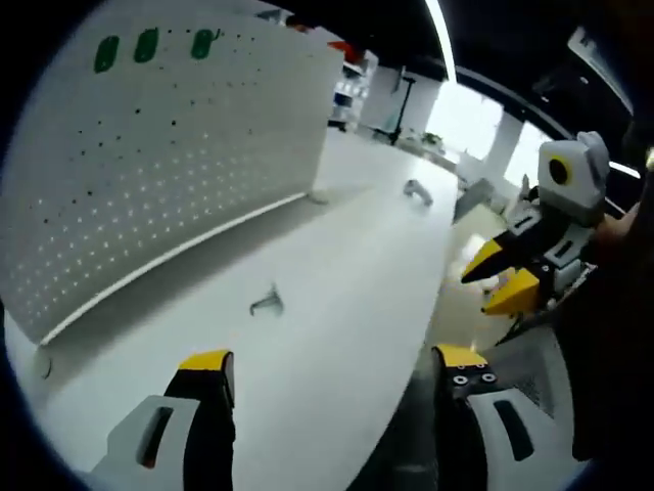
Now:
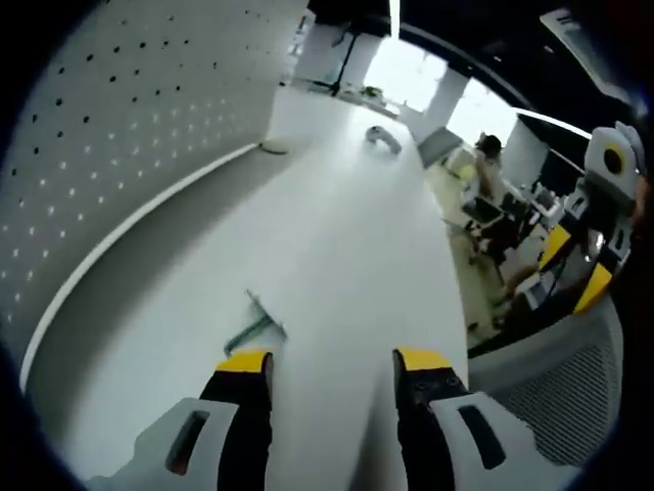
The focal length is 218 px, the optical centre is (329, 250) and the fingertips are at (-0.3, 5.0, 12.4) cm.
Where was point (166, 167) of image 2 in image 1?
[219, 208]
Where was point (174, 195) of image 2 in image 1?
[223, 232]
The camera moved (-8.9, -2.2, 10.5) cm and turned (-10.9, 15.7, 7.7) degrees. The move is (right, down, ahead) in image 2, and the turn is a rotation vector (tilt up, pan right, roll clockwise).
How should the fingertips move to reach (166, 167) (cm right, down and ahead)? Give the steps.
Match in image 1: (219, 208)
Lens distortion: too large to triangulate
Depth by eye ≈ 17.7 cm
Right of the camera ≈ -18.1 cm
Down from the camera ≈ -9.1 cm
Offset = (right, down, depth) − fingertips = (-18.1, -9.1, 17.7) − (-0.3, 5.0, 12.4) = (-17.8, -14.1, 5.3) cm
If I closed now, would that point be between the fingertips? no
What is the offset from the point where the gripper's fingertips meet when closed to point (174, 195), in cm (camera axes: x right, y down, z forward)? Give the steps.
Match in image 1: (223, 232)
Lens distortion: too large to triangulate
Depth by eye ≈ 20.6 cm
Right of the camera ≈ -18.6 cm
Down from the camera ≈ -6.5 cm
Offset = (right, down, depth) − fingertips = (-18.6, -6.5, 20.6) − (-0.3, 5.0, 12.4) = (-18.3, -11.5, 8.2) cm
If I closed now, would that point be between the fingertips? no
